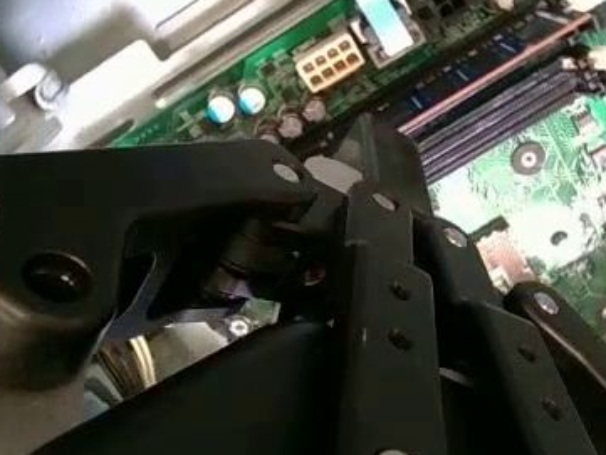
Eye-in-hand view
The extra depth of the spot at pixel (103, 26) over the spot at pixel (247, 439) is 6 inches.
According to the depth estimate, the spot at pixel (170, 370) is 10 inches from the camera.
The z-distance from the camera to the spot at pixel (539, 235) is 9 inches.
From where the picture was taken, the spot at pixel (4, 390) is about 3 inches away.
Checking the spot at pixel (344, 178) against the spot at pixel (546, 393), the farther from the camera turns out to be the spot at pixel (344, 178).
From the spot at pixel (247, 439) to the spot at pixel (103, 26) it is 7 inches.
